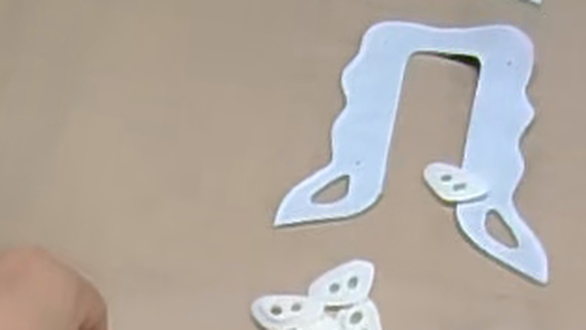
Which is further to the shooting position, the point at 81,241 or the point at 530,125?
the point at 530,125

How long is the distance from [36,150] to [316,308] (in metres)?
0.133

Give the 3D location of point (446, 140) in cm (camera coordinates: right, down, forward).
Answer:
(6.3, -1.0, 44.9)

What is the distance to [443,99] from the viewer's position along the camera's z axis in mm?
462

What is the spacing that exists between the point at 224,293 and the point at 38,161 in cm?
9.5

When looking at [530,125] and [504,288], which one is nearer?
[504,288]

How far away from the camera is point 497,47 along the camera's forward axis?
473 mm

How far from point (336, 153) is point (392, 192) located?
0.029 m

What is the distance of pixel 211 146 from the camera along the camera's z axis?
0.443 m

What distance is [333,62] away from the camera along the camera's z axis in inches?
18.64

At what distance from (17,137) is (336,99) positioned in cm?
13.1

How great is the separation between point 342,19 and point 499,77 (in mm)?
75

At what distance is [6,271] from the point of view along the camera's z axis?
1.011ft

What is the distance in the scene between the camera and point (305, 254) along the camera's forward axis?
0.414 meters

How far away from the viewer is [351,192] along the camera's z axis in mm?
432

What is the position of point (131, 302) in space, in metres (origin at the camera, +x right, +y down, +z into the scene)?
(-0.058, 0.050, 0.400)

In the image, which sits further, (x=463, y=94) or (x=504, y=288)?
(x=463, y=94)

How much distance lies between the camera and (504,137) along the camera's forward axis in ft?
1.479

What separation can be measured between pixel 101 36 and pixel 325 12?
0.328 feet

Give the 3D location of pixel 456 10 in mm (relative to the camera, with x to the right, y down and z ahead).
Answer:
(74, -70, 498)

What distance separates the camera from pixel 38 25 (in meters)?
0.481
